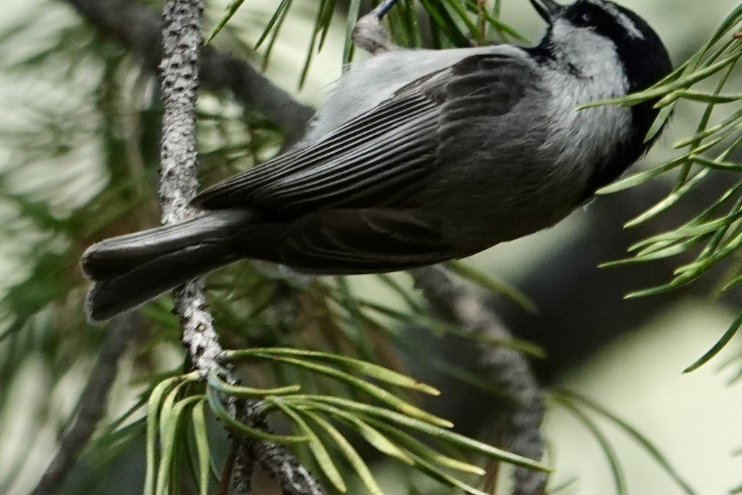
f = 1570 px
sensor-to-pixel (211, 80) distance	0.317m
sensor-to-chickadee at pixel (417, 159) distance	0.296m
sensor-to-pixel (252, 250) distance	0.284m
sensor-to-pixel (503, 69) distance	0.307m
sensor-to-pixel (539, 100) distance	0.305m
